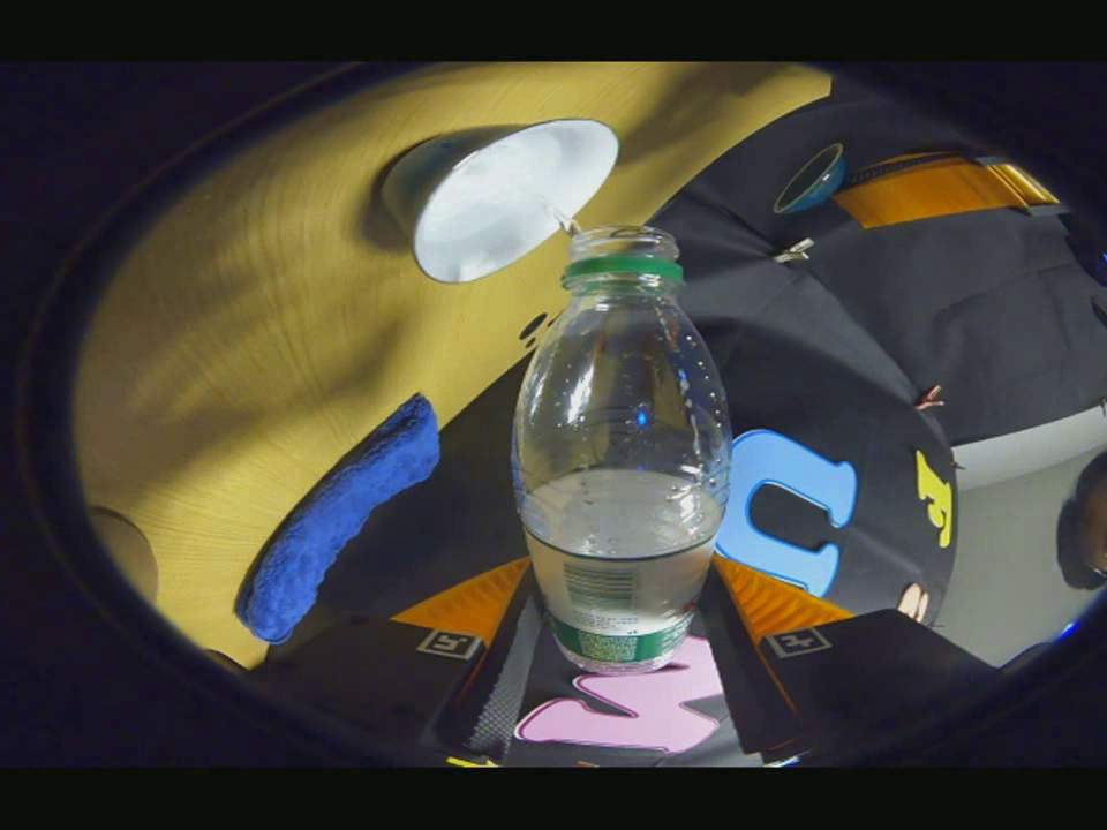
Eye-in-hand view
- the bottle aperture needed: 0.059 meters
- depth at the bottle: 0.093 meters
